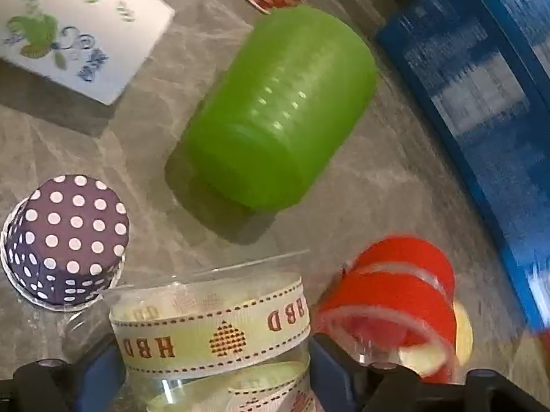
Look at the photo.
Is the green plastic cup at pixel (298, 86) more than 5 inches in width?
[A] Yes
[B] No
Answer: B
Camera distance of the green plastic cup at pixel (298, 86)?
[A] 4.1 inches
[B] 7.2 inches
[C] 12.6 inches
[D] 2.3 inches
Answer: B
